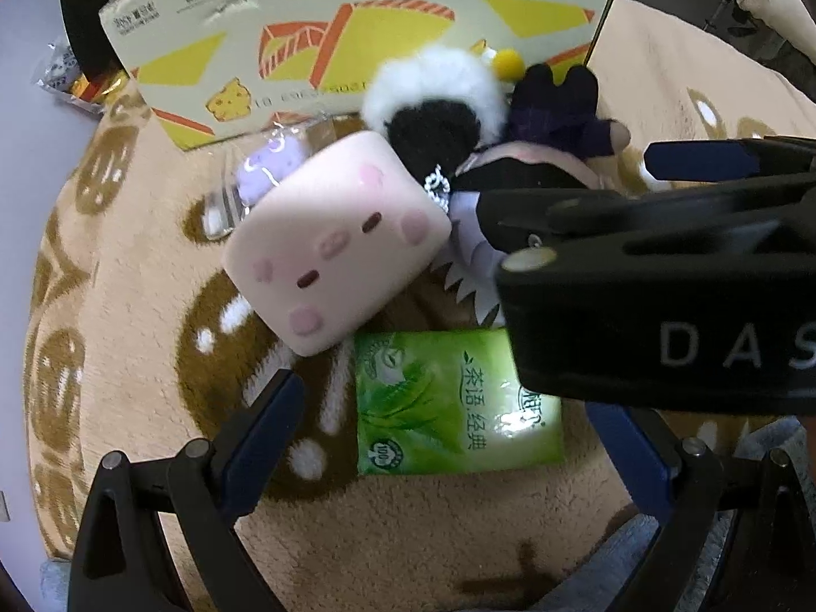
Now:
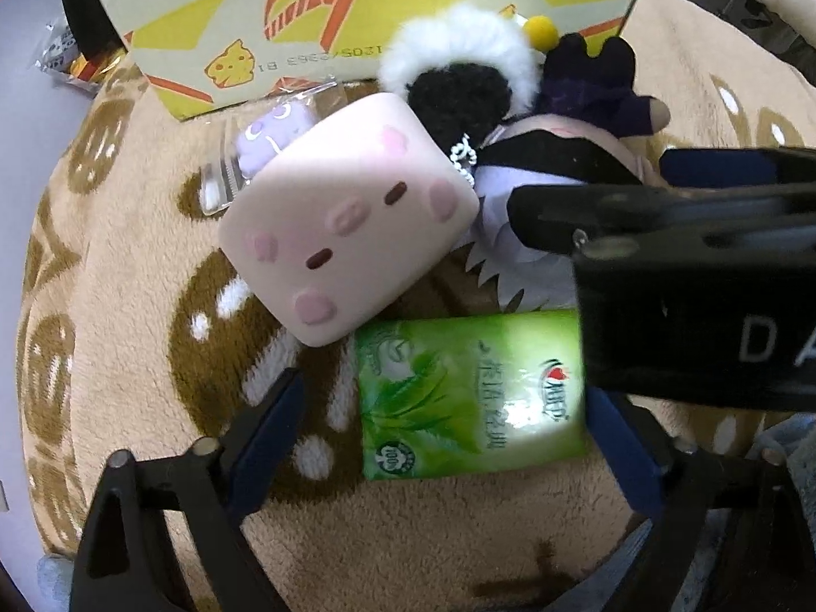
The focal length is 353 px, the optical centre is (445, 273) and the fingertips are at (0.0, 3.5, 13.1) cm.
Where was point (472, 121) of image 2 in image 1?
[444, 153]
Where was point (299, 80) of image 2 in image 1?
[292, 114]
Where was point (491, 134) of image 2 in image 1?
[464, 163]
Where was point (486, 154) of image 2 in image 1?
[460, 182]
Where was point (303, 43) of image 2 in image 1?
[295, 81]
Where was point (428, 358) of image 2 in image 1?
[417, 365]
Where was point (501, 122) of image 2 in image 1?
[473, 151]
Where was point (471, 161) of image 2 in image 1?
[445, 189]
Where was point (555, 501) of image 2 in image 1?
[533, 503]
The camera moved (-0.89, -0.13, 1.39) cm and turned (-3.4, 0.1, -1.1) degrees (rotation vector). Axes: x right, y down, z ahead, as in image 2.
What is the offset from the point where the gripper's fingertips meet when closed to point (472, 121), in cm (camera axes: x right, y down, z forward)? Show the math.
Same point in image 1: (444, 153)
Lens distortion: small
Without the rotation = (444, 153) rotated by (3.4, -0.1, 1.1) degrees = (446, 129)
Shift in x = 446 - 472 = -26 px
Pixels from centre = 446 - 445 = 1 px
Depth = (focal length * move right - pixels from centre * move ahead) / shift = (353 * (-0.89) - 1 * 1.39) / (-26) = (-314.17 - 1.39) / (-26) = -315.56 / (-26) = 12.1 cm
Right of the camera: about 1.0 cm
Down from the camera: about -5.6 cm
Offset = (right, down, depth) - fingertips = (1.0, -5.6, 12.1) - (0.0, 3.5, 13.1) = (1.0, -9.1, -1.0) cm
Between the fingers? no
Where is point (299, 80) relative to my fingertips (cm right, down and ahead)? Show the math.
Same point in image 1: (292, 114)
Lens distortion: too large to triangulate
Depth: about 14.4 cm
Right of the camera: about -7.2 cm
Down from the camera: about -9.5 cm
Offset = (right, down, depth) - fingertips = (-7.2, -9.5, 14.4) - (0.0, 3.5, 13.1) = (-7.2, -13.0, 1.3) cm
Between the fingers? no
